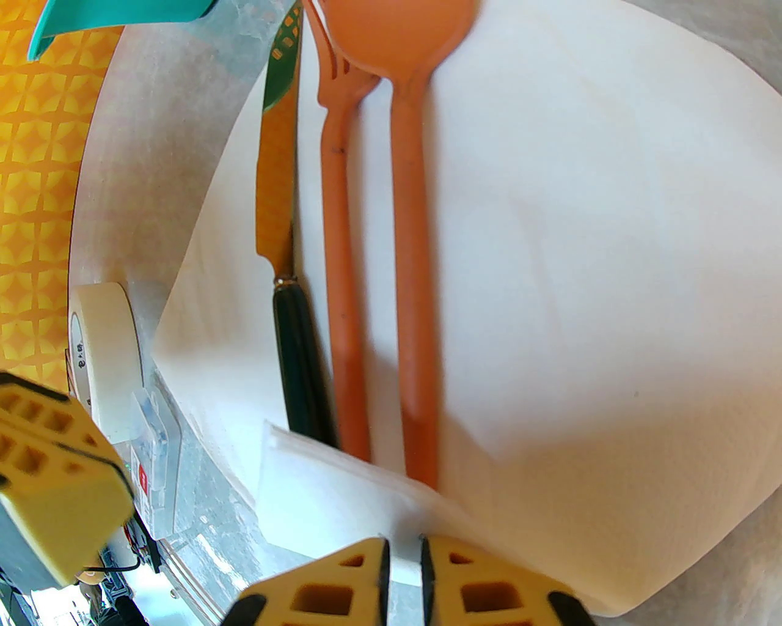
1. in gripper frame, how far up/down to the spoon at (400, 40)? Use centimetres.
It's 11.2 cm up in the gripper's frame.
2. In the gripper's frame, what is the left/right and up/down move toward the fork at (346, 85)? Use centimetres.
The gripper should go 1.6 cm to the left and 10.2 cm up.
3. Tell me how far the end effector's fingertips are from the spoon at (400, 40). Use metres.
It's 0.121 m.
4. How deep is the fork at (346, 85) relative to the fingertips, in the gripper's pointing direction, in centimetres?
About 5.9 cm.
